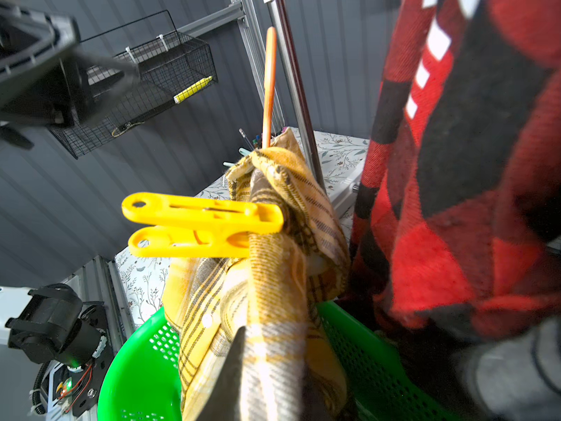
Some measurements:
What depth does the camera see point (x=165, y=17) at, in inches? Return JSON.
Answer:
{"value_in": 23.6}
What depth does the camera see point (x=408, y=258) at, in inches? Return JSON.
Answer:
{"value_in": 3.6}
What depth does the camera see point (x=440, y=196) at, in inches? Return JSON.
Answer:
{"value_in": 3.0}
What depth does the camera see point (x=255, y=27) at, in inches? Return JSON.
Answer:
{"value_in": 28.5}
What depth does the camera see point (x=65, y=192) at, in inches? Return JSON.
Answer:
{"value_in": 22.9}
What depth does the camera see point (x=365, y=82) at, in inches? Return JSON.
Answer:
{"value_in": 23.0}
